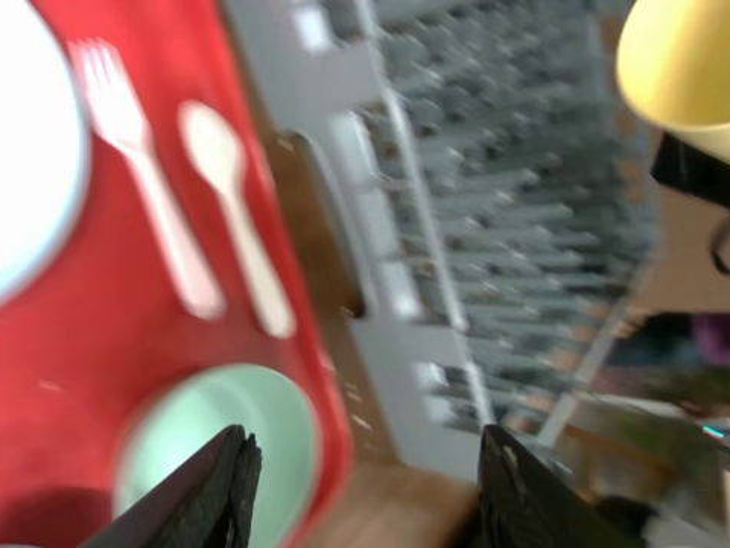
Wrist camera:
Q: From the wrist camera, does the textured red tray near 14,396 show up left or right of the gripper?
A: Left.
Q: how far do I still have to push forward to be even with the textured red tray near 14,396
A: 115 millimeters.
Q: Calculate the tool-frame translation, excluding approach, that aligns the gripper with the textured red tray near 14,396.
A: Left by 171 millimeters, down by 84 millimeters.
